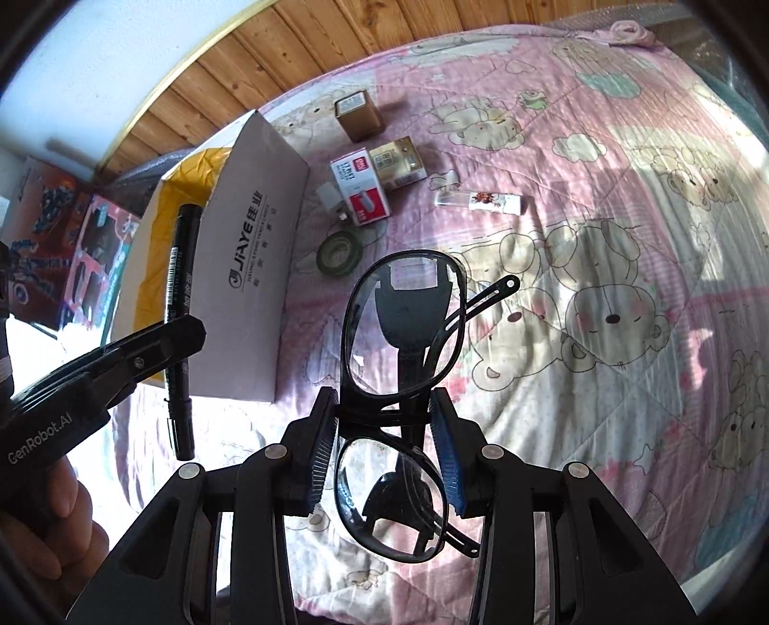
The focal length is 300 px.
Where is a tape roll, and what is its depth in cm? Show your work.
Position in the image: (340, 252)
Edge pixels: (321, 272), (356, 237)
Size in the image = sqrt((356 - 321)^2 + (272 - 237)^2) = 49 px
Physical size ≈ 4.9 cm
Distance = focal length * physical size / size in the image = 300 * 4.9 / 49 = 30.0 cm
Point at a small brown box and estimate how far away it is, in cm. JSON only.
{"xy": [356, 111], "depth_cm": 29.8}
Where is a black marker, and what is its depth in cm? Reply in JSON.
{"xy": [188, 220], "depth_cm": 12.2}
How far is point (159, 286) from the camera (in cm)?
35.1
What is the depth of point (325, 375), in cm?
26.5
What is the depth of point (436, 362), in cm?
11.8
